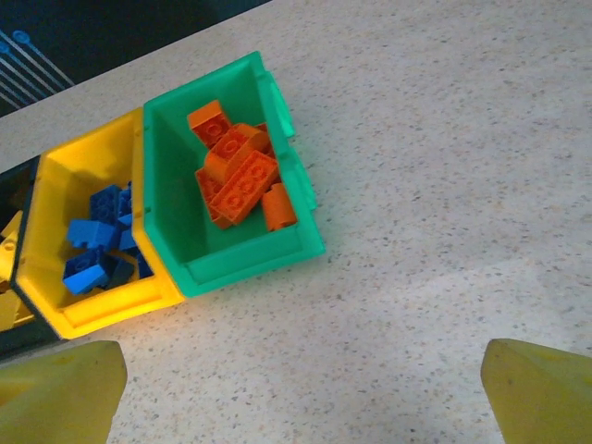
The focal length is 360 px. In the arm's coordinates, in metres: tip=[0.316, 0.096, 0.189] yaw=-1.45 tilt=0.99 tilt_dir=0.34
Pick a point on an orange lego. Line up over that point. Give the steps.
Orange lego: at (241, 193)
Where the gripper would land: (387, 397)
Error right in the image ≈ -0.098 m
Error up in the image ≈ 0.160 m
Image right, in the arm's axes = (cos(yaw), sin(yaw)) = (cos(-1.45), sin(-1.45)) = (0.121, -0.993)
Image up, in the arm's axes = (-sin(yaw), cos(yaw)) = (0.993, 0.121)
Move = error right × image right + error up × image up = -0.098 × (0.121, -0.993) + 0.160 × (0.993, 0.121) = (0.147, 0.117) m
Goal = tip + move = (0.316, 0.096) + (0.147, 0.117) = (0.463, 0.213) m
Length of the move = √(0.147² + 0.117²) = 0.188 m
Lined up to begin with (within 0.02 m)? 0.188 ≥ 0.02, so no
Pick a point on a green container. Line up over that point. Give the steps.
Green container: at (206, 258)
Where the gripper would land: (387, 397)
Error right in the image ≈ -0.116 m
Error up in the image ≈ 0.097 m
Image right, in the arm's axes = (cos(yaw), sin(yaw)) = (cos(-1.45), sin(-1.45)) = (0.121, -0.993)
Image up, in the arm's axes = (-sin(yaw), cos(yaw)) = (0.993, 0.121)
Move = error right × image right + error up × image up = -0.116 × (0.121, -0.993) + 0.097 × (0.993, 0.121) = (0.082, 0.127) m
Goal = tip + move = (0.316, 0.096) + (0.082, 0.127) = (0.398, 0.223) m
Length of the move = √(0.082² + 0.127²) = 0.151 m
Lined up to begin with (within 0.02 m)? 0.151 ≥ 0.02, so no
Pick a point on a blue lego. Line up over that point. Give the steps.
Blue lego: at (85, 233)
Where the gripper would land: (387, 397)
Error right in the image ≈ -0.242 m
Error up in the image ≈ 0.136 m
Image right, in the arm's axes = (cos(yaw), sin(yaw)) = (cos(-1.45), sin(-1.45)) = (0.121, -0.993)
Image up, in the arm's axes = (-sin(yaw), cos(yaw)) = (0.993, 0.121)
Move = error right × image right + error up × image up = -0.242 × (0.121, -0.993) + 0.136 × (0.993, 0.121) = (0.106, 0.257) m
Goal = tip + move = (0.316, 0.096) + (0.106, 0.257) = (0.422, 0.353) m
Length of the move = √(0.106² + 0.257²) = 0.278 m
Lined up to begin with (within 0.02 m)? 0.278 ≥ 0.02, so no
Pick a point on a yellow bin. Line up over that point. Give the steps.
Yellow bin: at (75, 170)
Where the gripper would land: (387, 397)
Error right in the image ≈ -0.282 m
Error up in the image ≈ 0.216 m
Image right, in the arm's axes = (cos(yaw), sin(yaw)) = (cos(-1.45), sin(-1.45)) = (0.121, -0.993)
Image up, in the arm's axes = (-sin(yaw), cos(yaw)) = (0.993, 0.121)
Move = error right × image right + error up × image up = -0.282 × (0.121, -0.993) + 0.216 × (0.993, 0.121) = (0.180, 0.306) m
Goal = tip + move = (0.316, 0.096) + (0.180, 0.306) = (0.496, 0.402) m
Length of the move = √(0.180² + 0.306²) = 0.355 m
Lined up to begin with (within 0.02 m)? 0.355 ≥ 0.02, so no
